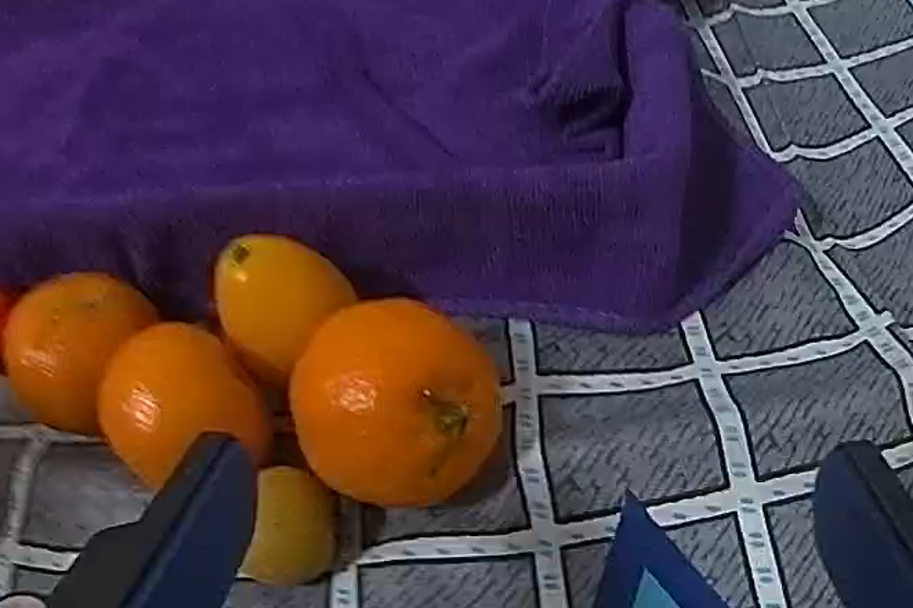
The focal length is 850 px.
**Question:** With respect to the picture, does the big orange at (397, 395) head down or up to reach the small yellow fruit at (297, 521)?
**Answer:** down

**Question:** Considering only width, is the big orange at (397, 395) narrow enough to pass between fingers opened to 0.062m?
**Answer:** yes

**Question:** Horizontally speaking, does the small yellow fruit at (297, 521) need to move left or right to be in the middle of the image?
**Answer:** right

